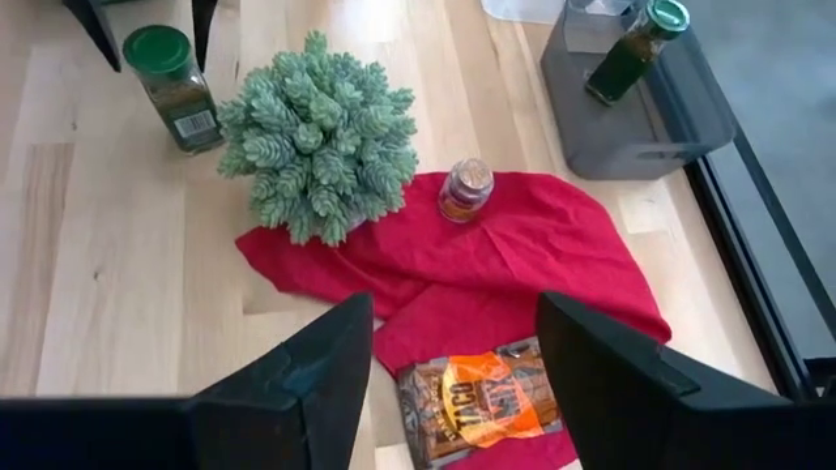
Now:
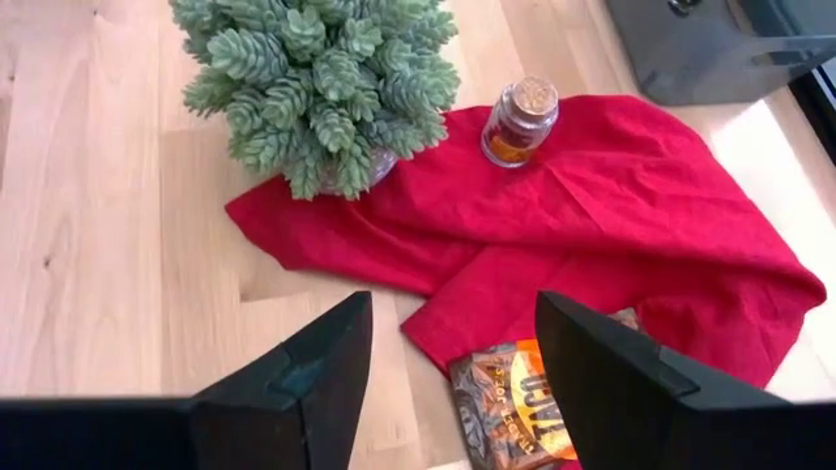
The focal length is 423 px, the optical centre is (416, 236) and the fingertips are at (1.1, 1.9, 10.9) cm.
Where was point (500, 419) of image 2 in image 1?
[432, 414]
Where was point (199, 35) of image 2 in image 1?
[233, 127]
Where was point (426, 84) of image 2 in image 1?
[389, 173]
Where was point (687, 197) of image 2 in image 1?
[583, 256]
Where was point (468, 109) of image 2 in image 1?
[431, 173]
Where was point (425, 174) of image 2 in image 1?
[392, 224]
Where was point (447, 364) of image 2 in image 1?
[396, 371]
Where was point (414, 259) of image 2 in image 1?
[377, 290]
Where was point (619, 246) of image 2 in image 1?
[528, 290]
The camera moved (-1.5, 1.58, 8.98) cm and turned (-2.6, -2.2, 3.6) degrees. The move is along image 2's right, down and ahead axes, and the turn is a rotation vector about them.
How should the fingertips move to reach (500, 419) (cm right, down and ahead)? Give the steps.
In image 1: (432, 414)
Lens distortion: small
Corrected for the turn = (432, 414) rotated by (2.6, 2.2, -3.6) degrees = (458, 390)
Disparity in x = 458 - 500 = -42 px
Pixels from centre = 458 - 416 = 42 px
Depth = (focal length * move right - pixels from centre * move ahead) / disparity = (423 * (-1.5) - 42 * 8.98) / (-42) = (-634.5 - 377.16) / (-42) = -1011.66 / (-42) = 24.1 cm
Right of the camera = (x - centre x) * depth / focal length = (500 - 416) * 24.1 / 423 = 4.8 cm
Down from the camera = (y - centre y) * depth / focal length = (419 - 236) * 24.1 / 423 = 10.4 cm
Offset = (right, down, depth) - fingertips = (4.8, 10.4, 24.1) - (1.1, 1.9, 10.9) = (3.7, 8.5, 13.2) cm
If I closed now, would that point be between the fingertips? no
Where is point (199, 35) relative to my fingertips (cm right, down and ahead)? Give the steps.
In image 1: (233, 127)
Lens distortion: small
Corrected for the turn = (233, 127) rotated by (2.6, 2.2, -3.6) degrees = (243, 119)
Disparity in y = 119 - 35 = 84 px
Pixels from centre = 119 - 236 = -117 px
Depth = (focal length * move down - pixels from centre * move ahead) / disparity = (423 * 1.58 - (-117) * 8.98) / 84 = (668.34 - (-1050.66)) / 84 = 1719 / 84 = 20.5 cm
Right of the camera = (x - centre x) * depth / focal length = (199 - 416) * 20.5 / 423 = -10.5 cm
Down from the camera = (y - centre y) * depth / focal length = (35 - 236) * 20.5 / 423 = -9.7 cm
Offset = (right, down, depth) - fingertips = (-10.5, -9.7, 20.5) - (1.1, 1.9, 10.9) = (-11.6, -11.6, 9.6) cm
If I closed now, would that point be between the fingertips? no
